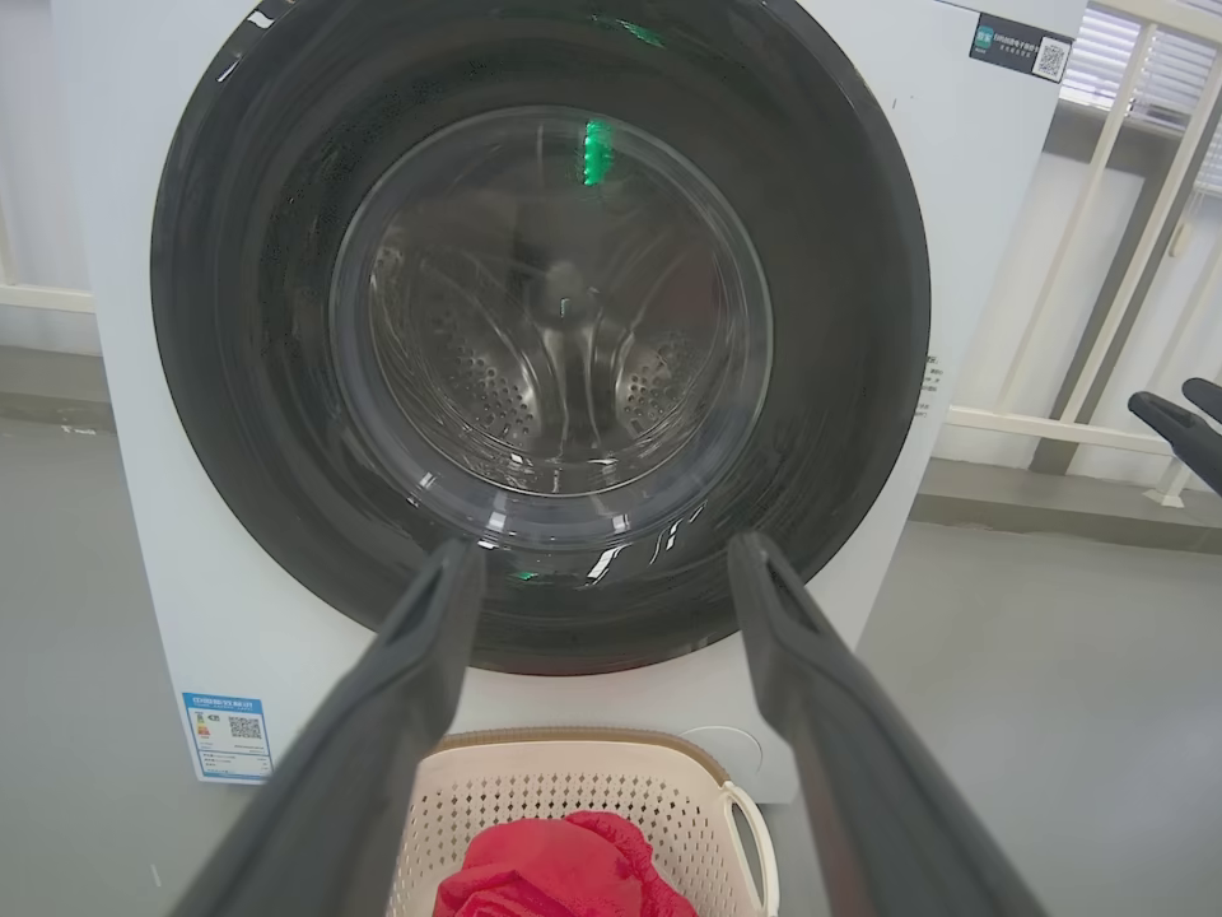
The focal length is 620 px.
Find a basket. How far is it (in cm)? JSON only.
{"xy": [504, 774], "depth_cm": 56.3}
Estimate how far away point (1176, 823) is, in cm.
75.6
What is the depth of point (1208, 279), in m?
1.445
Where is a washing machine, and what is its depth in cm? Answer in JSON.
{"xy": [544, 256], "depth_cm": 43.8}
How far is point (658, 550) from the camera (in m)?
0.495
